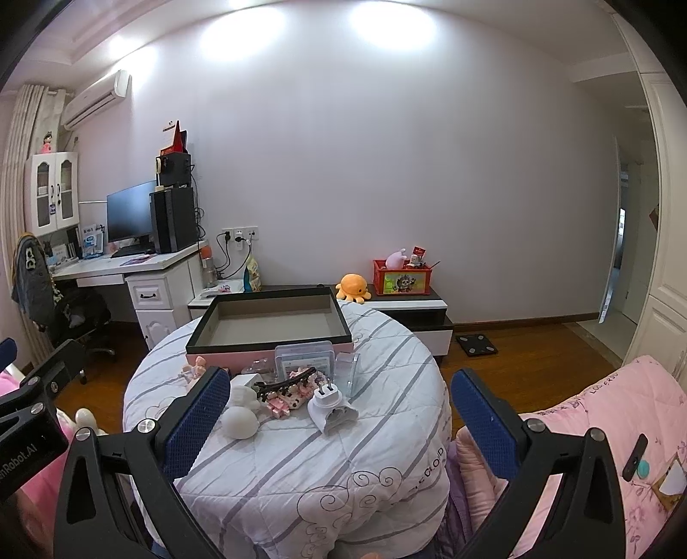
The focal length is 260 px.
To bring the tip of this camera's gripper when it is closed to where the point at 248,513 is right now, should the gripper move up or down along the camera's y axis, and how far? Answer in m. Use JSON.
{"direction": "down", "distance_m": 0.192}

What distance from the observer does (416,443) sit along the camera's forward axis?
11.09 inches

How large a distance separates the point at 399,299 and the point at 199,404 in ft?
4.757

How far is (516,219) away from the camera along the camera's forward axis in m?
1.590

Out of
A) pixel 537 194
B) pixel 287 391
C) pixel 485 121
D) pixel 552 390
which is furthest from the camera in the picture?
pixel 537 194

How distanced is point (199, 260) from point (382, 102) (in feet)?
4.975

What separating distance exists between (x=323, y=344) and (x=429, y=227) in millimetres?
1457

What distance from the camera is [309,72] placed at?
123.1 centimetres

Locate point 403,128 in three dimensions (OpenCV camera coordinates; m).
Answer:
(0.409, -1.038, 1.386)

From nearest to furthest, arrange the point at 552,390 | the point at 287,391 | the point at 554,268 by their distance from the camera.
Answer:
1. the point at 287,391
2. the point at 552,390
3. the point at 554,268

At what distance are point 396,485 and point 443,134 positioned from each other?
1.809m

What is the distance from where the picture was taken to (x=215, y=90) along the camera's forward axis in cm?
122.8

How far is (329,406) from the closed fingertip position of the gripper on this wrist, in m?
0.199

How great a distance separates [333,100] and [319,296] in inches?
54.24

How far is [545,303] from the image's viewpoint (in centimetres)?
184.6

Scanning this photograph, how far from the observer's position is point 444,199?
155.0 cm

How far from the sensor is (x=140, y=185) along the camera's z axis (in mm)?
1280

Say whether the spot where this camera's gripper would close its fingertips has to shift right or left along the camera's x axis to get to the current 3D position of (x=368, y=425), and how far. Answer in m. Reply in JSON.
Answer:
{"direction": "right", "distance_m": 0.037}

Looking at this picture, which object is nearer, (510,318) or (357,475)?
(357,475)

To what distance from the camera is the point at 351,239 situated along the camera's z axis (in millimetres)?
1634

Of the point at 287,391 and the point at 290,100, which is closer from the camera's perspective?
the point at 287,391

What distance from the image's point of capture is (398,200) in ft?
5.104

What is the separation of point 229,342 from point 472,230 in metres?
1.696

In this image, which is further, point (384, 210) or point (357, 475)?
point (384, 210)

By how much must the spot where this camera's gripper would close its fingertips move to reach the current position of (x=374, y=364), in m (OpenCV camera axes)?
(0.060, 0.082, 0.309)

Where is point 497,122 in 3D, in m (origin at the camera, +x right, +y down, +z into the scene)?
(1.128, -1.225, 1.334)

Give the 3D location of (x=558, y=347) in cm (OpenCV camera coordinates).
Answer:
(178.1, 42.6, 155.8)
